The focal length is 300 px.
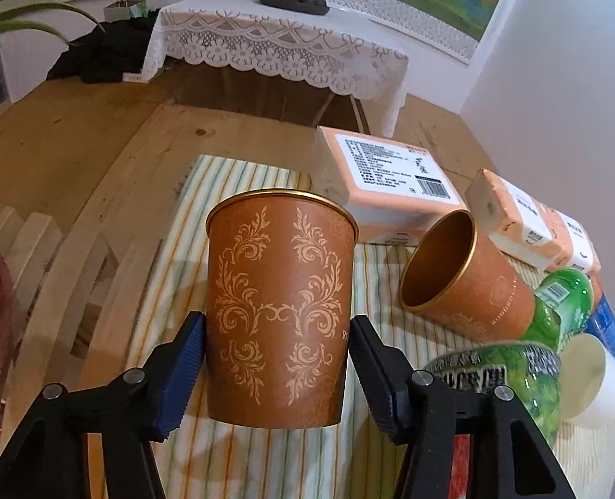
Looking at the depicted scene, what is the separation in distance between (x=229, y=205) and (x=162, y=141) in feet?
2.278

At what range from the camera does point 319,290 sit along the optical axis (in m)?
0.105

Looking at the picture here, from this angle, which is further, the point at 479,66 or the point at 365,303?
the point at 479,66

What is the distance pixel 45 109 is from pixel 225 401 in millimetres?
1142

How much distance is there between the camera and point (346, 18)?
0.851 m

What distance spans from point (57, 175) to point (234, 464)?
0.742 metres

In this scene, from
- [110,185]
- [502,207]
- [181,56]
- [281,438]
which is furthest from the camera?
[181,56]

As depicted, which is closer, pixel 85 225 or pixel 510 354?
pixel 510 354

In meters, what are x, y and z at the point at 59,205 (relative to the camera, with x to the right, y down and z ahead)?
(-0.531, -0.091, 0.467)

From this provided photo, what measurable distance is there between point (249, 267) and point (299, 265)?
1.8 centimetres

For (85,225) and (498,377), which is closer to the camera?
(498,377)

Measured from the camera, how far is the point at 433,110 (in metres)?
1.370

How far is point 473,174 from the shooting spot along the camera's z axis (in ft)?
3.466

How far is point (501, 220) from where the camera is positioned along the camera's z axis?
0.773 feet

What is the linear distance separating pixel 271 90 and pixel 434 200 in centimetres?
90.3

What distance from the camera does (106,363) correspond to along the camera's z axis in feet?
0.429

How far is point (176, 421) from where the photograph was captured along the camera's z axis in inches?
2.75

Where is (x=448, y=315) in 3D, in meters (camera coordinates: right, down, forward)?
(0.085, 0.040, 0.160)

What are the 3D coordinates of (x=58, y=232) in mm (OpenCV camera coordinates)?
(-207, -12, 183)

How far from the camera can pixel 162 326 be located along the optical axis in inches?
5.56

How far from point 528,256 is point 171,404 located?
33.9cm

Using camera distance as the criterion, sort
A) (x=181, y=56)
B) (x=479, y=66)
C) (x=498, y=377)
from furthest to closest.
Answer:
(x=479, y=66) → (x=181, y=56) → (x=498, y=377)

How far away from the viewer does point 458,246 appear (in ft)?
0.621
